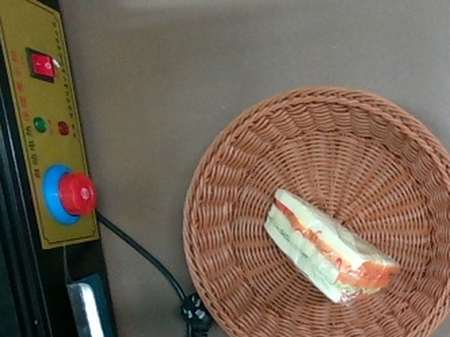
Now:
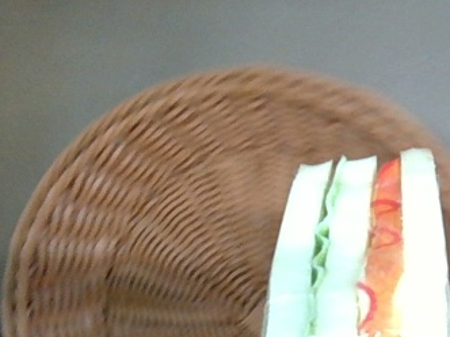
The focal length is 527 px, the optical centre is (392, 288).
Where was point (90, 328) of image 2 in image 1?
[227, 257]
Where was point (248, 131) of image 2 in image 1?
[299, 125]
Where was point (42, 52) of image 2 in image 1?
[168, 100]
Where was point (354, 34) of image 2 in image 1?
[348, 54]
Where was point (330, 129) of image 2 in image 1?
[346, 114]
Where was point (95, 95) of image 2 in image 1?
[203, 120]
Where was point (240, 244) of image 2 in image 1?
[305, 192]
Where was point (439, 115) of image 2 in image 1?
[407, 93]
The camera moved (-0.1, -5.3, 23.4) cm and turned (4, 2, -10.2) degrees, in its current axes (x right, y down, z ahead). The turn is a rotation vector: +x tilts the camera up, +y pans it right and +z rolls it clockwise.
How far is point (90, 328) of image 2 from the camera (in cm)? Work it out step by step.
Same point in image 1: (227, 257)
Lens distortion: small
Corrected for the turn = (227, 257) rotated by (-4, -2, 10.2) degrees = (212, 263)
Shift in x = 212 - 90 = 122 px
Pixels from centre = 212 - 392 = -180 px
Depth = (focal length * move right - pixels from centre * move ahead) / shift = (527 * (-0.1) - (-180) * 23.4) / 122 = (-52.7 - (-4212)) / 122 = 4159.3 / 122 = 34.1 cm
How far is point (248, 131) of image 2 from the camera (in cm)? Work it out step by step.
Same point in image 1: (299, 125)
Lens distortion: small
Corrected for the turn = (299, 125) rotated by (-4, -2, 10.2) degrees = (309, 148)
Shift in x = 309 - 248 = 61 px
Pixels from centre = 309 - 392 = -83 px
Depth = (focal length * move right - pixels from centre * move ahead) / shift = (527 * (-0.1) - (-83) * 23.4) / 61 = (-52.7 - (-1942.2)) / 61 = 1889.5 / 61 = 31.0 cm
